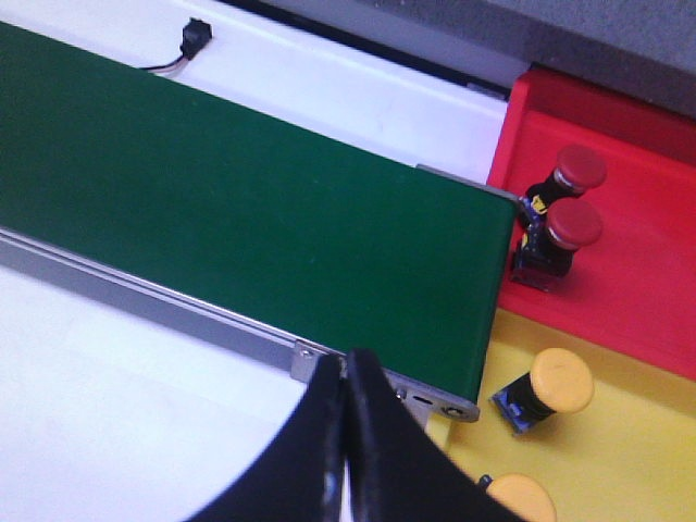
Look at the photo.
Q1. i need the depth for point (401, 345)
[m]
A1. 0.314

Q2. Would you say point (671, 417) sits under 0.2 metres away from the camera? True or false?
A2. false

